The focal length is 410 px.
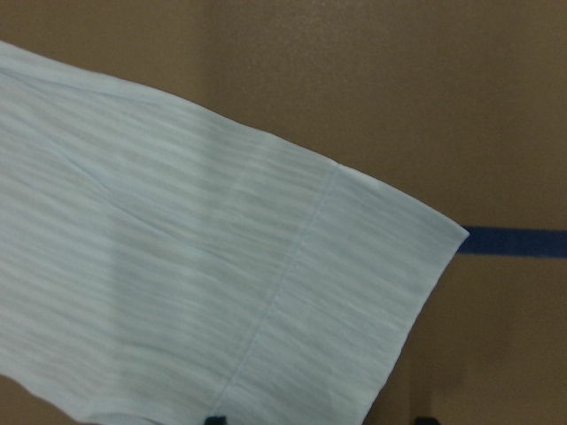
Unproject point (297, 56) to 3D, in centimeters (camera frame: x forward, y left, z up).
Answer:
(14.7, -0.5, 5.6)

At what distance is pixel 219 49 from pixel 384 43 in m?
0.059

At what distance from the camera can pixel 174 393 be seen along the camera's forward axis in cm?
15.1

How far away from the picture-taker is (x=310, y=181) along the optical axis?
14.8 cm

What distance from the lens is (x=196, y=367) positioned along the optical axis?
15.1cm

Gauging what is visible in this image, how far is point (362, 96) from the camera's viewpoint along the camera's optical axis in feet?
0.481

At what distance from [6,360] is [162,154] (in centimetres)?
9.7

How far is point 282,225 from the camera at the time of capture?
0.148 meters

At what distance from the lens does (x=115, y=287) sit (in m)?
0.150

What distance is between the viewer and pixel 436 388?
149 mm

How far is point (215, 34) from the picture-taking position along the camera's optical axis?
0.483ft

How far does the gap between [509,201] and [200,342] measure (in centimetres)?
12.3

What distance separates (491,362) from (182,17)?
16.8 cm

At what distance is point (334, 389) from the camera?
150mm

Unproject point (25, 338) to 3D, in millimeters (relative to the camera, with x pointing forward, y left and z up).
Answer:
(152, 96, -47)

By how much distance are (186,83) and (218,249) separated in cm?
6.1

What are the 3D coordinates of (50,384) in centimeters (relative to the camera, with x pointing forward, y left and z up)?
(15.2, 8.7, -6.5)

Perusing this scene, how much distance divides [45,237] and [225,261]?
0.219ft
